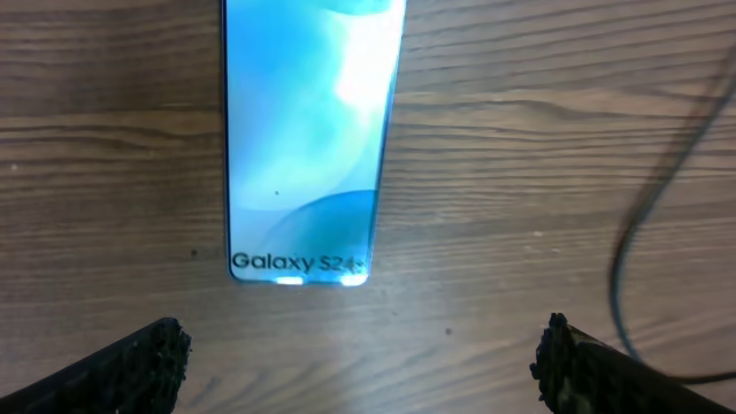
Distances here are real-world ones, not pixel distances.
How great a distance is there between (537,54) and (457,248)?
11.2 cm

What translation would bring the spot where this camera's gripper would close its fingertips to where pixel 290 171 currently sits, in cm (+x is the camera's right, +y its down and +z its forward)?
(-3.7, -5.1, 8.7)

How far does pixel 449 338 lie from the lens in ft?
0.817

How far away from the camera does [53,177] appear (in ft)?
0.576

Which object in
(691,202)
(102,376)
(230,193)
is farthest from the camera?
(691,202)

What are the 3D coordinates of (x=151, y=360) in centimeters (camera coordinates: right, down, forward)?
(-4.8, 3.4, 8.2)

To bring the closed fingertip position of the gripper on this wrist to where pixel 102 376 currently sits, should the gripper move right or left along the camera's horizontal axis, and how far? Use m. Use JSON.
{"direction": "left", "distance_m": 0.048}

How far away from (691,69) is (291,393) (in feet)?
1.002

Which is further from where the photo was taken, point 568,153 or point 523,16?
point 568,153

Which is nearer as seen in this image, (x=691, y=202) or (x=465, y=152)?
(x=465, y=152)

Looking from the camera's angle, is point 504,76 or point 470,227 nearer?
point 504,76

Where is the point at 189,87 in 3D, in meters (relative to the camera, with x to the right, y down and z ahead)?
(-0.082, -0.054, 0.169)

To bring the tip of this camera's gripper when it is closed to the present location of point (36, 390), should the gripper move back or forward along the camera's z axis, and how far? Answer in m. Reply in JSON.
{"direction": "back", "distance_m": 0.035}

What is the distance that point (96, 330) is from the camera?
21.0 cm

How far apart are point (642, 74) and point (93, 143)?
278 mm

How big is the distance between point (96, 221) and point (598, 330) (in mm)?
324

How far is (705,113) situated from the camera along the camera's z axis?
21.2 centimetres

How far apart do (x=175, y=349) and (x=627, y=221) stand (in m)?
0.255

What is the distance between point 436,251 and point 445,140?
0.066m

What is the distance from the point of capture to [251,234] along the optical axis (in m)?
0.191

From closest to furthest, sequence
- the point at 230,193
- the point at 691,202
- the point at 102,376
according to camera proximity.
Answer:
the point at 102,376, the point at 230,193, the point at 691,202

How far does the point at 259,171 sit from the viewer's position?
0.180 meters

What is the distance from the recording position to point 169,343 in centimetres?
8.9

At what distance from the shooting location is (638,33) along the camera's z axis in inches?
7.44

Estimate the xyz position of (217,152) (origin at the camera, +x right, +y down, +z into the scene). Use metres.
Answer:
(-0.074, -0.027, 0.182)

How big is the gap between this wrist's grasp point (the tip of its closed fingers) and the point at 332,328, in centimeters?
14.5

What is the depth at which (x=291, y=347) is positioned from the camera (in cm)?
23.4
